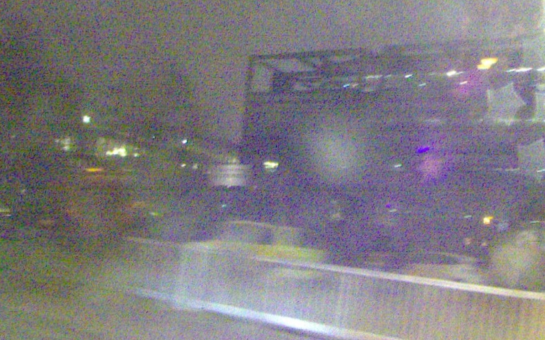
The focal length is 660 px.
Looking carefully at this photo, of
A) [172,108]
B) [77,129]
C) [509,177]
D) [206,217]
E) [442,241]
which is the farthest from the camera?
[172,108]

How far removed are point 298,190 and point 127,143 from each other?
15.6 m

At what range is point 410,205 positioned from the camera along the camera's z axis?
160 ft

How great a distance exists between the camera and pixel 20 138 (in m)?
16.2

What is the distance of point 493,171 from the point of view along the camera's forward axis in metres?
45.1

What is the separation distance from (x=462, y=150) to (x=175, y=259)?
39486 millimetres

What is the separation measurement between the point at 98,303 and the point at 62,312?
1.39 meters

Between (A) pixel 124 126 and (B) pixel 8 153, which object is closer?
(B) pixel 8 153

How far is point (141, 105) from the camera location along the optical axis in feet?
200

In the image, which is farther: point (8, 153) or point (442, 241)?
point (442, 241)

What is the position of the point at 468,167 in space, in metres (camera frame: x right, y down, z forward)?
(14.14, -0.21, 46.66)

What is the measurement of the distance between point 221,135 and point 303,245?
40790mm

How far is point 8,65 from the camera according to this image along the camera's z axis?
1755cm

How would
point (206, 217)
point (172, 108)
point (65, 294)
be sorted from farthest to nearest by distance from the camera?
point (172, 108) → point (206, 217) → point (65, 294)

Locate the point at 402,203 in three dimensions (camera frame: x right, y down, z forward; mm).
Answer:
(9824, 2463, 49162)

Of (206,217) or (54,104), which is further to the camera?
(206,217)

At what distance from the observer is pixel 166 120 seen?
54.5 metres

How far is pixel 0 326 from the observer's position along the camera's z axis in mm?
8536

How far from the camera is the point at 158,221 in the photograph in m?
17.3

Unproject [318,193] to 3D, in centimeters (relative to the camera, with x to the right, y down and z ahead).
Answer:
(380, 186, 5436)

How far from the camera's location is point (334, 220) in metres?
53.1

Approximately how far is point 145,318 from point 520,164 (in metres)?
38.9

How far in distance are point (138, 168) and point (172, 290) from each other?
6635 millimetres
